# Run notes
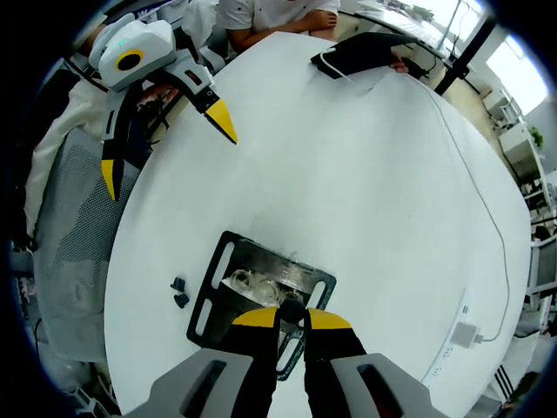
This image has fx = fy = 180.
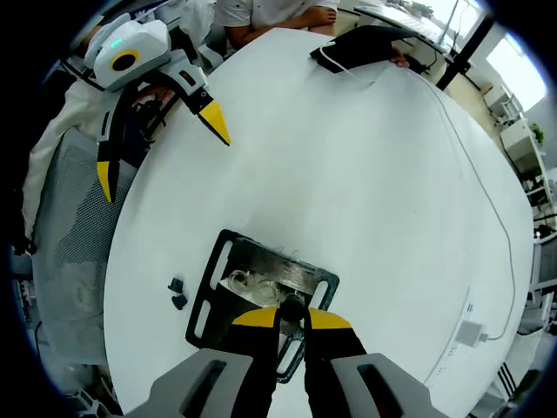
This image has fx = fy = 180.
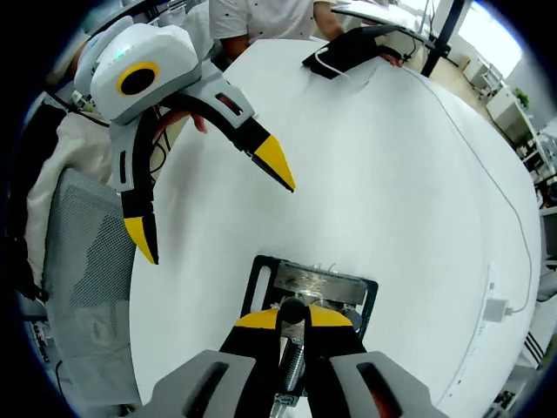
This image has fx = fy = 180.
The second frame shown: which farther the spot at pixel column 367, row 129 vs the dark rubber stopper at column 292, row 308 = spot at pixel column 367, row 129
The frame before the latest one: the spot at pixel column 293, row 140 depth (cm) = 22
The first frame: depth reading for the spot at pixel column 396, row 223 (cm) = 21
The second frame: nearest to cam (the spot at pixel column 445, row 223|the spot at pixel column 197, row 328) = spot at pixel column 197, row 328
